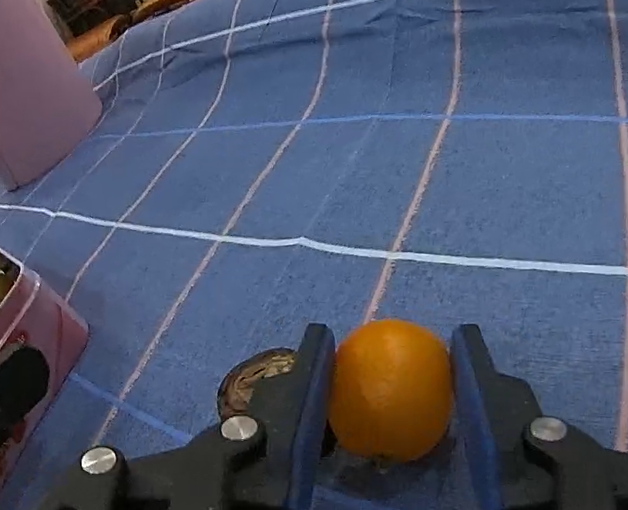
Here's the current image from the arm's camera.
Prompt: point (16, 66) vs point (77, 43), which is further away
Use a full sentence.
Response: Between point (77, 43) and point (16, 66), the one that lies farther from the camera is point (77, 43).

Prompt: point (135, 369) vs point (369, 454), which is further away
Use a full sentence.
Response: Between point (369, 454) and point (135, 369), the one that lies farther from the camera is point (135, 369).

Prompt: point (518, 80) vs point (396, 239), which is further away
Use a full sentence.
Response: Between point (396, 239) and point (518, 80), the one that lies farther from the camera is point (518, 80).

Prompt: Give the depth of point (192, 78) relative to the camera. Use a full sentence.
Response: The estimated depth of point (192, 78) from the camera is 36.2 centimeters.

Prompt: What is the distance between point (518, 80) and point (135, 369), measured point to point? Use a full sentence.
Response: distance from point (518, 80) to point (135, 369) is roughly 23.2 centimeters

